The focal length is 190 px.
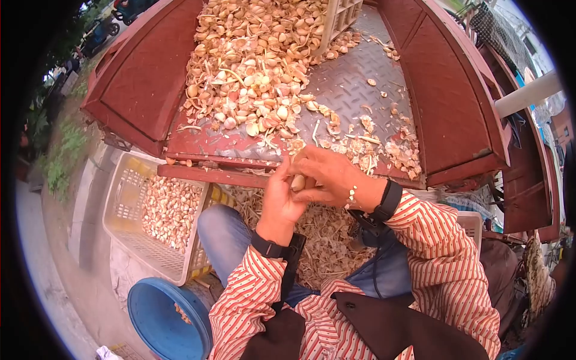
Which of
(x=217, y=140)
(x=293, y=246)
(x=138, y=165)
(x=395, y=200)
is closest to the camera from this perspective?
(x=395, y=200)

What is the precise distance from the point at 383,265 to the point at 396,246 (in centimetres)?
4.8

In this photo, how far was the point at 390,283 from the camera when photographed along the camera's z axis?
12.33 inches

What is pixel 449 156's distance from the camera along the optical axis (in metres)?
0.268

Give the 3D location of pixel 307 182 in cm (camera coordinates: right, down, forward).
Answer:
(1.3, -0.4, 30.8)

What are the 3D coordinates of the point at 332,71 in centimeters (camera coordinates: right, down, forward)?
(9.1, -31.0, 43.2)

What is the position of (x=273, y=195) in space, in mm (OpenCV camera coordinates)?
(-39, 15, 277)

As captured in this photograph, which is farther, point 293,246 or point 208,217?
point 208,217

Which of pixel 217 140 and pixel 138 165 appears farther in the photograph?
pixel 138 165

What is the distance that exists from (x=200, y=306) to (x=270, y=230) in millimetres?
431

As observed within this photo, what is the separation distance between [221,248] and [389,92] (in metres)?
0.592

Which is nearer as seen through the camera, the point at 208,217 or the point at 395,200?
the point at 395,200

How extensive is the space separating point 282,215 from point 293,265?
102 mm

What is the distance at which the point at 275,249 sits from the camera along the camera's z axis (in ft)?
0.885

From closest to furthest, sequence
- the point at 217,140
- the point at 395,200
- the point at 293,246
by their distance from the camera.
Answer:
the point at 395,200, the point at 293,246, the point at 217,140

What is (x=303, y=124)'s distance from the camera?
1.255 feet

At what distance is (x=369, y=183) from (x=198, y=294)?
624 millimetres

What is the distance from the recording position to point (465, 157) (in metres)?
0.227

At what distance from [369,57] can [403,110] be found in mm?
215

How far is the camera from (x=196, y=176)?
343 millimetres

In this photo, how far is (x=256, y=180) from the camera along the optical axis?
357 millimetres

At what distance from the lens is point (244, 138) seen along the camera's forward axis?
0.363 meters

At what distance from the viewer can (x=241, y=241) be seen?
392 mm
